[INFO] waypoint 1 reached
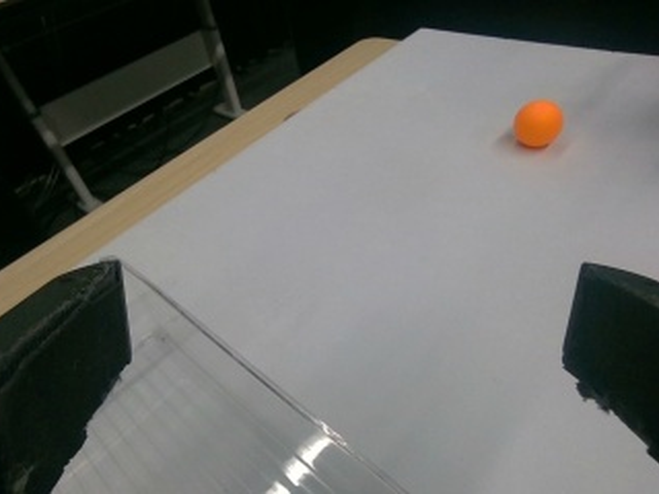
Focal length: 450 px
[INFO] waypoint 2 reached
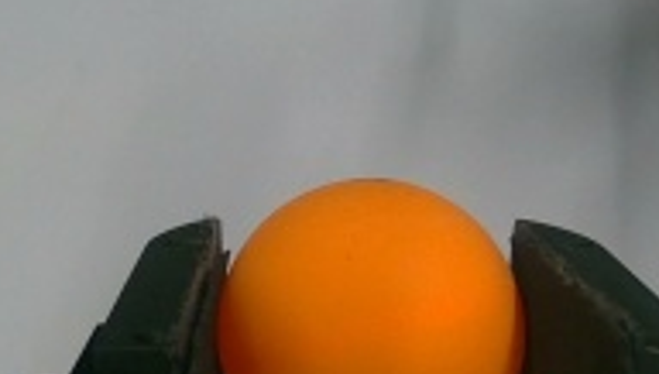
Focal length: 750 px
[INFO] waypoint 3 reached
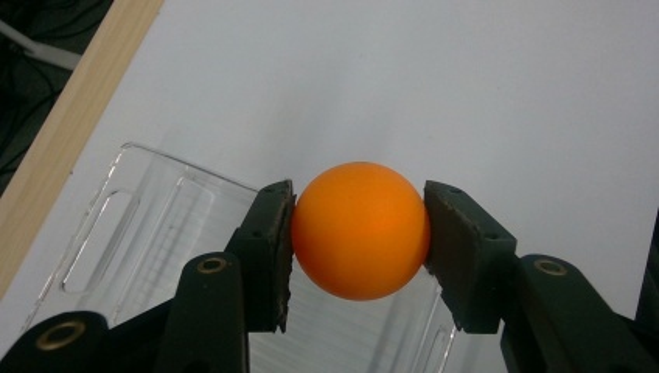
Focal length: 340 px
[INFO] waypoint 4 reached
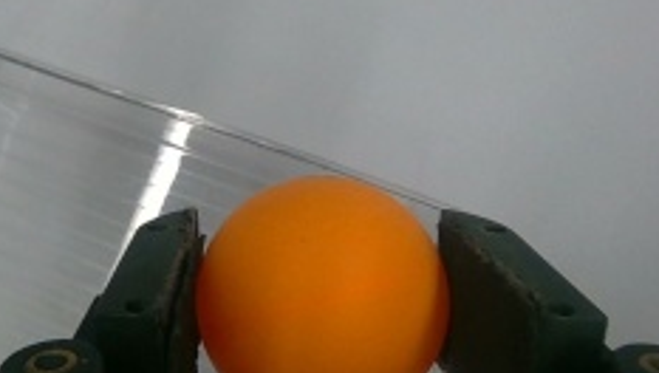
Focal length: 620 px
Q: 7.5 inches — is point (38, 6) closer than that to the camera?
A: no
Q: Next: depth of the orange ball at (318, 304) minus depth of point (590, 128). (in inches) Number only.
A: -7.2
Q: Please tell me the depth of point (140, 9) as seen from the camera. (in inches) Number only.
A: 10.8
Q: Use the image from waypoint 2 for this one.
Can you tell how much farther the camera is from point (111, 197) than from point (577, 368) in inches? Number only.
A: 10.0
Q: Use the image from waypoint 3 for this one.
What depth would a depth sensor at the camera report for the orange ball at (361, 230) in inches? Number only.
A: 2.9
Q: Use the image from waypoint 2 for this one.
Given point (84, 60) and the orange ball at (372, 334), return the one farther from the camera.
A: point (84, 60)
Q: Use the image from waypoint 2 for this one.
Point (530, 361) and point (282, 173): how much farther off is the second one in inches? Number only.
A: 9.4
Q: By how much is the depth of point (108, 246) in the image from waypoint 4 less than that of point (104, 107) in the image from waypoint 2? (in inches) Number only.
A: 3.9
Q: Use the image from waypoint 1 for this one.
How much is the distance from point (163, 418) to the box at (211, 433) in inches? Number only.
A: 1.4
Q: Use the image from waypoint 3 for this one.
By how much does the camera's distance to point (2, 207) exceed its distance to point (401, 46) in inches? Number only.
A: 2.5
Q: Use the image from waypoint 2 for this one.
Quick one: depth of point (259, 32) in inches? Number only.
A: 14.6
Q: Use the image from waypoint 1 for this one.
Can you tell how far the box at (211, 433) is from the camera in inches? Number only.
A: 10.3
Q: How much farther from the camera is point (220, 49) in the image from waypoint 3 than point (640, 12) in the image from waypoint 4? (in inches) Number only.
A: 3.7
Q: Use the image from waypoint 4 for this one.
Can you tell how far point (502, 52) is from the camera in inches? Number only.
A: 10.3
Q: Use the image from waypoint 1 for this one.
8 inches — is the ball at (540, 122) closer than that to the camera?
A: no
